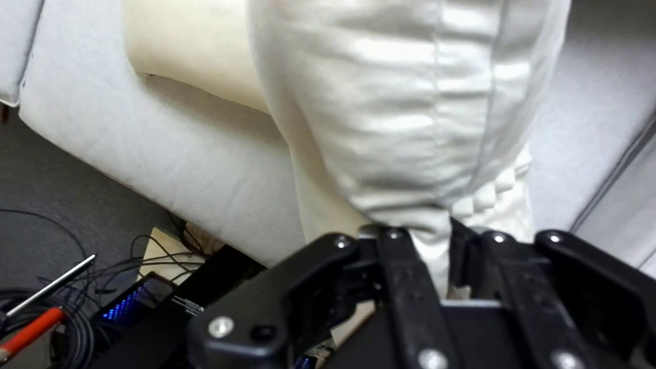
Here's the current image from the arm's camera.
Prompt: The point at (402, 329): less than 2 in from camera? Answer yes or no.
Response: no

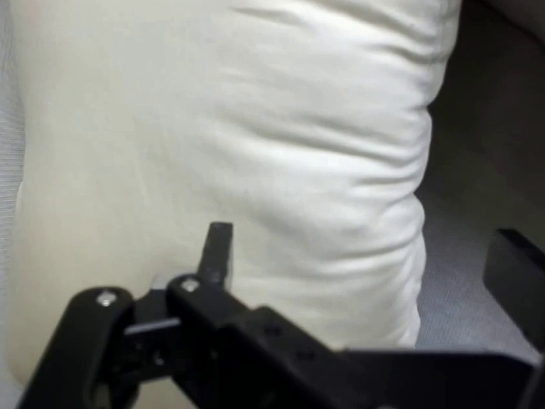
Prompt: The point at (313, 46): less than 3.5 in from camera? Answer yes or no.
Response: no

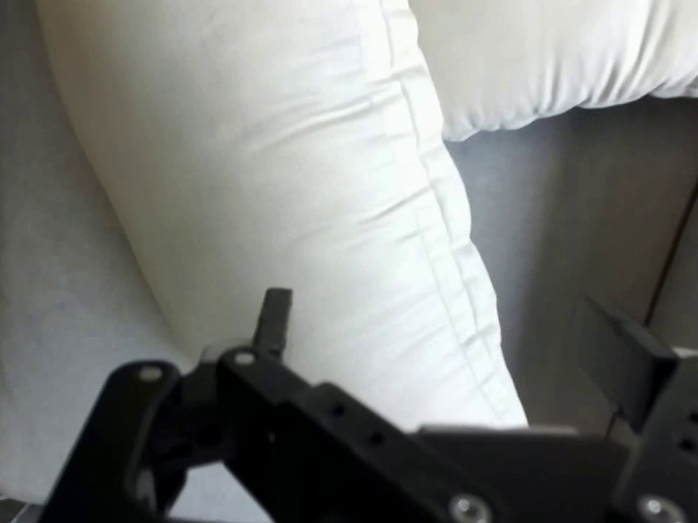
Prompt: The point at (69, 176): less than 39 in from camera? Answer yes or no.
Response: yes

